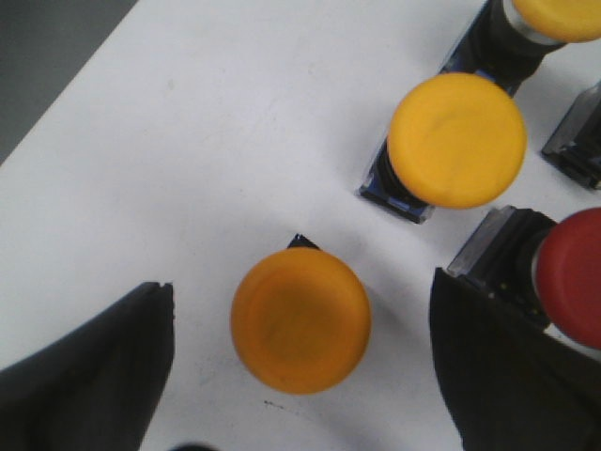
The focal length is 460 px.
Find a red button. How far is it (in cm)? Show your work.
Position in the image: (568, 267)
Opposite edges: (568, 218), (568, 334)
Span in the image = 334 - 218 = 116 px
Actual span ≈ 3.2 cm
Distance from the camera = focal length · actual span / span in the image = 460 · 3.2 / 116 = 12.7 cm
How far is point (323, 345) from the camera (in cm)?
12.3
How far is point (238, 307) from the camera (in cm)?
12.6
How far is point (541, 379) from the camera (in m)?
0.075
